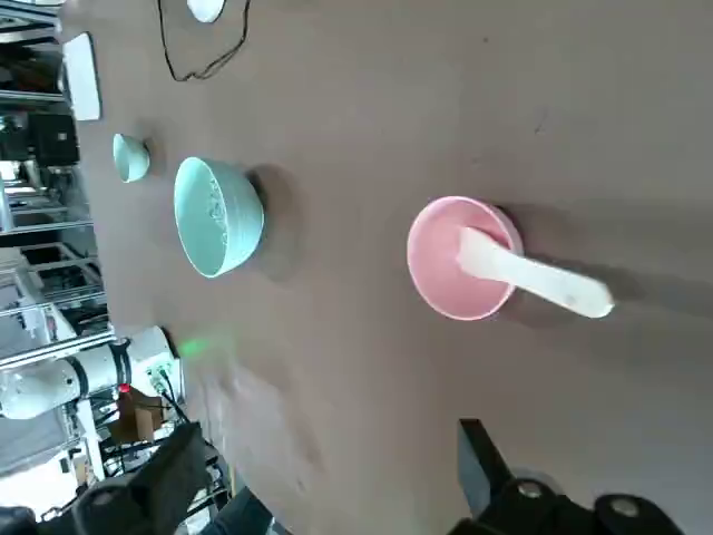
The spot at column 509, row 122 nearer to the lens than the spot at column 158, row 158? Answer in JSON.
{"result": true}
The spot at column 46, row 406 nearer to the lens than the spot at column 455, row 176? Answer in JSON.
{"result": false}
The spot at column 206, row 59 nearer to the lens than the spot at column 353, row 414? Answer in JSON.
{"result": false}
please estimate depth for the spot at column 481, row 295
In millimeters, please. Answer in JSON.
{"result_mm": 432}
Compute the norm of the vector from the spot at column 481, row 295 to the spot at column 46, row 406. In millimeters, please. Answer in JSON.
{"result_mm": 1085}
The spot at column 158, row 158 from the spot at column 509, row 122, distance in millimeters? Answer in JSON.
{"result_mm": 895}
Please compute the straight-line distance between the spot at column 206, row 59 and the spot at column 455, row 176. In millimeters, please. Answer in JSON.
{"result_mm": 575}
